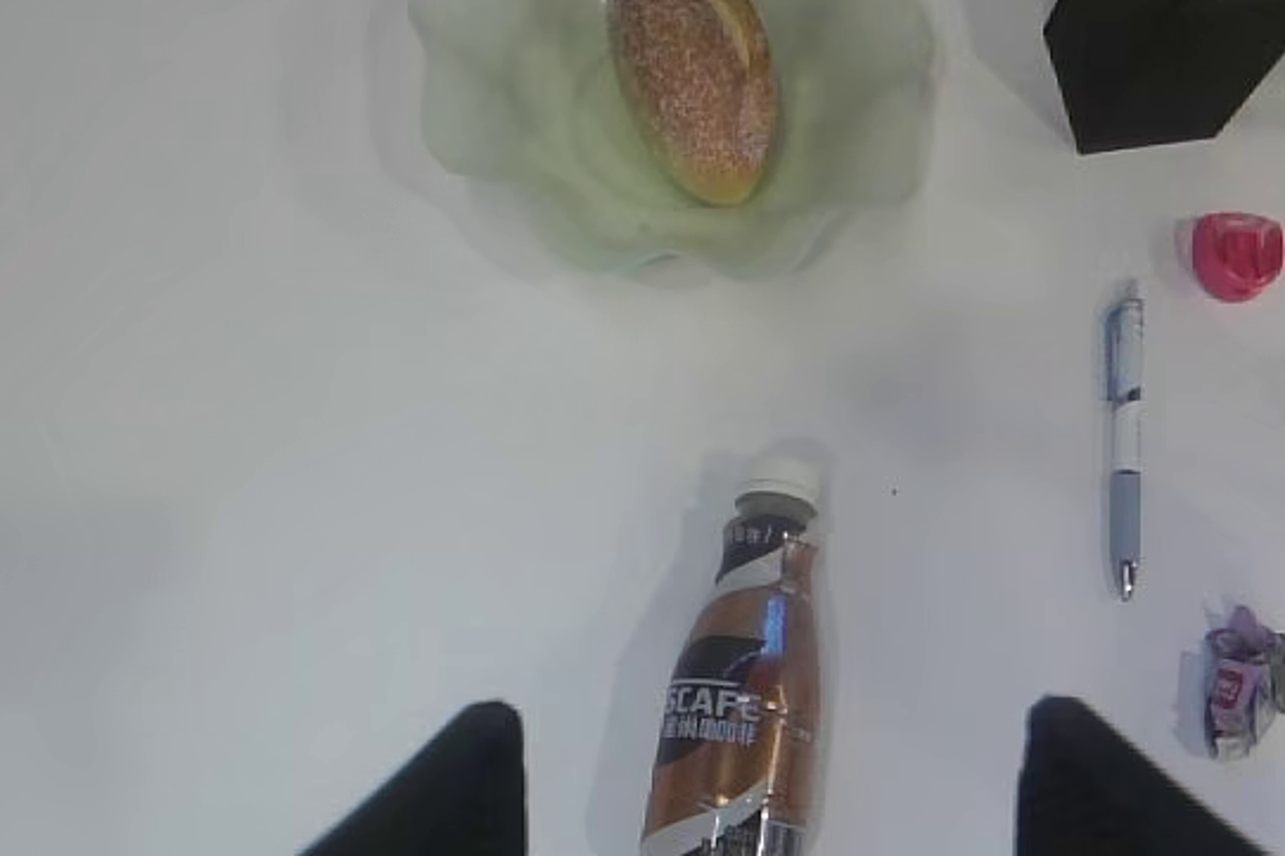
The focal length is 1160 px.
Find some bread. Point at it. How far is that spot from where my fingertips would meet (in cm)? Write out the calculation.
Where the fingertips would meet: pixel (772, 783), depth ≈ 12.0 cm
Bread: pixel (683, 27), depth ≈ 48.1 cm
Forward = object depth − fingertip depth = 48.1 − 12.0 = 36.1 cm
Right of the fingertips ≈ -3.0 cm
Down from the fingertips ≈ -21.6 cm
Total distance = √(forward² + right² + down²) = √(36.1² + (-3.0)² + (-21.6)²) = 42.2 cm
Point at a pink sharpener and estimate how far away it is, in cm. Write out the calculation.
Position in the image: (1236, 247)
Opposite edges: (1238, 214), (1238, 299)
Apparent size = 299 − 214 = 85 px
Physical size ≈ 3.9 cm
Distance from the camera = focal length × physical size ÷ apparent size = 1160 × 3.9 ÷ 85 = 53.2 cm
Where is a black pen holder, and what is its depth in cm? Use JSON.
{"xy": [1162, 34], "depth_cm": 47.8}
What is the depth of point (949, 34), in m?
0.57
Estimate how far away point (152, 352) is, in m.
0.49
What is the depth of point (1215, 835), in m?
0.09
